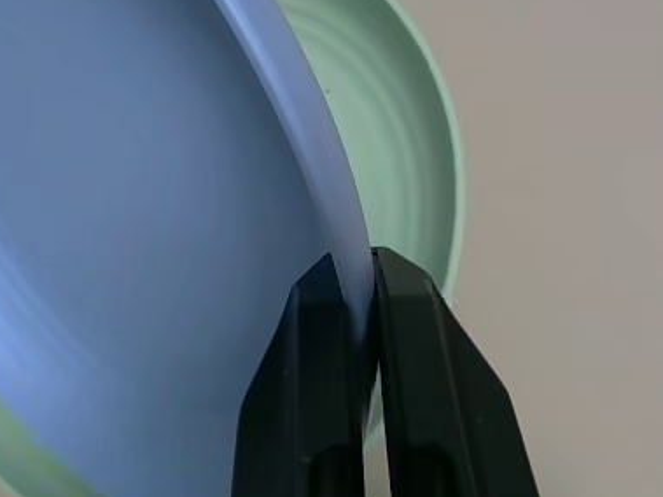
**Roughly how far is pixel [586, 228] from the green plate located at [401, 119] in the actual scene, in inches?**
Measured in 3D, the distance from pixel [586, 228] to the green plate located at [401, 119] is 2.5 inches.

**Does the camera see pixel [662, 398] at a greater distance than pixel [506, 7]? Yes or no?**
No.

**For the log: distance between pixel [259, 487] and pixel [44, 308], in inches?**
From pixel [259, 487] to pixel [44, 308] it is 5.4 inches.

**Please give distance of pixel [506, 7] from pixel [662, 398]. Report lengths in inches.**
The 3D distance between pixel [506, 7] and pixel [662, 398] comes to 4.9 inches.

**Does the green plate located at [401, 119] sit beyond the 14 inches mark from the camera? Yes or no?**
No.

